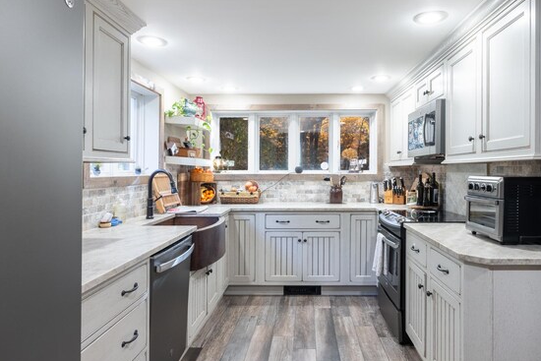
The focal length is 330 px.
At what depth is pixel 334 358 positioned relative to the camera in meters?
2.31

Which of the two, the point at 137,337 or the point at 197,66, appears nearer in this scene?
the point at 137,337

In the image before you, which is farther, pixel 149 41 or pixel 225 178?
pixel 225 178

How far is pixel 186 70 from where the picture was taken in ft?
10.0

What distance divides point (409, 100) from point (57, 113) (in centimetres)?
314

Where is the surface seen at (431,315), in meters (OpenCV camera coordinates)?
(0.97, 0.81, 1.98)

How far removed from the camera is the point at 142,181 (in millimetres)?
2886

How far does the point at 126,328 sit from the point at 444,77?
2.56 metres

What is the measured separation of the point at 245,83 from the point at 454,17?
2.08 m

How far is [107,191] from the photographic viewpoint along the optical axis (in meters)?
2.41

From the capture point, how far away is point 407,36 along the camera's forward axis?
88.6 inches

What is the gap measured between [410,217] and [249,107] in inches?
91.2

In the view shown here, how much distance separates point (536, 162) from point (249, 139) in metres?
2.99

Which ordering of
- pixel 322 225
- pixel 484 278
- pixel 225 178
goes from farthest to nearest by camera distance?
pixel 225 178
pixel 322 225
pixel 484 278

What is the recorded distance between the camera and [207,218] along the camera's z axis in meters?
2.99

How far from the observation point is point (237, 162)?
424 centimetres

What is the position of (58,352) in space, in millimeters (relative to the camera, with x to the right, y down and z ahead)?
(-515, 419, 835)

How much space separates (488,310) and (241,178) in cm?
301

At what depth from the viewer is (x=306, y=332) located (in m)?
2.69

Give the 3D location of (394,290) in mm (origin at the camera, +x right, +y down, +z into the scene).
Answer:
(986, 871, 2605)

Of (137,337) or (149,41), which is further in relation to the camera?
(149,41)

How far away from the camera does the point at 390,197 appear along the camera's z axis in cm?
378

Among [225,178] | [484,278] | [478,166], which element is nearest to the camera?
[484,278]
